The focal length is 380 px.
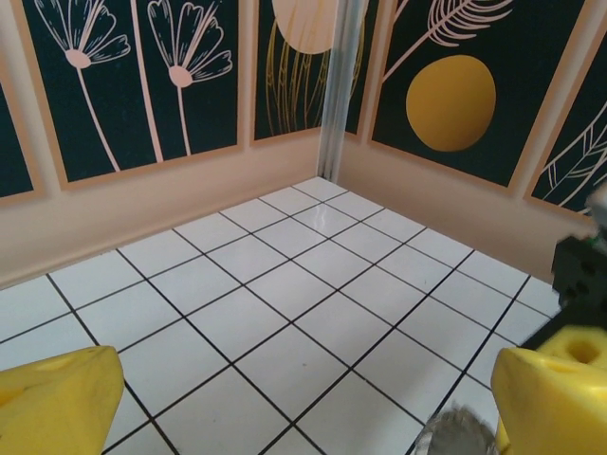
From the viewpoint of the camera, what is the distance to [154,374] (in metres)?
0.41

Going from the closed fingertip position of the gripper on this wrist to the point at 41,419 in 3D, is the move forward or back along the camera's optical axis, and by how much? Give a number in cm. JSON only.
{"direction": "back", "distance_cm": 2.7}

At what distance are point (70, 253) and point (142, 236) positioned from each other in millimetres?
111

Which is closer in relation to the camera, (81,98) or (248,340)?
(248,340)

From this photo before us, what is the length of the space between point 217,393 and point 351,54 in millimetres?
723

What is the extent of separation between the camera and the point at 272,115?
77.4 cm

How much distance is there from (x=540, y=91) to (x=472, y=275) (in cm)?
32.3

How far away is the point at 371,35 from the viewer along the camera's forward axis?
78.4 centimetres

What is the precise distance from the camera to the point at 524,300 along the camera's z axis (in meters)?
0.59

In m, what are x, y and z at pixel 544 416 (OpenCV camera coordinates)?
(0.049, 0.038, 0.076)

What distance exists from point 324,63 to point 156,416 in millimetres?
740

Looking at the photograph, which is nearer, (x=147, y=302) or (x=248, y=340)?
(x=248, y=340)

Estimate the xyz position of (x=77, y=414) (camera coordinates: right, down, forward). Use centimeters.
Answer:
(-4.7, 3.9, 7.7)

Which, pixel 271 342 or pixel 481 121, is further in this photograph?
pixel 481 121

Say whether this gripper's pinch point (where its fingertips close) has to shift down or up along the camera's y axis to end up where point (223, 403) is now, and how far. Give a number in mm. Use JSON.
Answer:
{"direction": "down", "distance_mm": 150}

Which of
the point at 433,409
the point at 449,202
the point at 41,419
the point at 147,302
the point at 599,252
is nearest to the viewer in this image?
the point at 41,419

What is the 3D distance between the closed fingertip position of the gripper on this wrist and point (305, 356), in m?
0.38

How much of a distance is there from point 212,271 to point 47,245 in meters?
0.25

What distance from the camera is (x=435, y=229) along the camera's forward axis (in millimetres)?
810

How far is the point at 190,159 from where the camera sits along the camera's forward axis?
67.5cm

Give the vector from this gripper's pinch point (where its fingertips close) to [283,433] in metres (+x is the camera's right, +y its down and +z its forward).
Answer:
(-0.020, 0.170, 0.279)

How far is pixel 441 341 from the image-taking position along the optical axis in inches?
19.58

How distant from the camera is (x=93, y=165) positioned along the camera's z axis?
21.89 inches

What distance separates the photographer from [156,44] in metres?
0.55

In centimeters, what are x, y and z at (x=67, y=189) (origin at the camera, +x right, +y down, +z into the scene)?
(-34.1, -5.9, 54.2)

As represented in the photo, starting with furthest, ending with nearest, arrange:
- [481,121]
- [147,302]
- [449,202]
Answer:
[449,202] > [481,121] > [147,302]

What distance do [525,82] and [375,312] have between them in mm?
462
